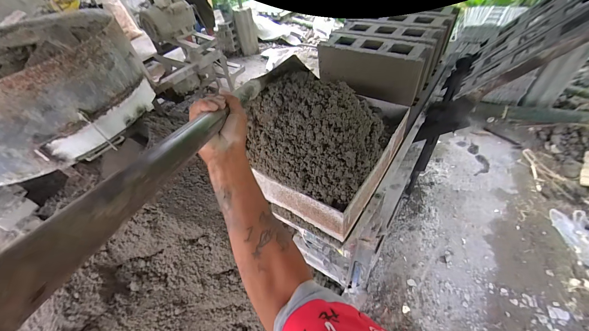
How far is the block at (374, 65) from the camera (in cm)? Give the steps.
Edges: (317, 55), (425, 75)
Actual size ~ 42.3 cm
Size in pixels = sqrt((425 - 317)**2 + (75 - 55)**2) = 110 px
Focal length ~ 250 px
Depth = focal length * actual size / size in pixels = 250 * 42.3 / 110 = 96.1 cm
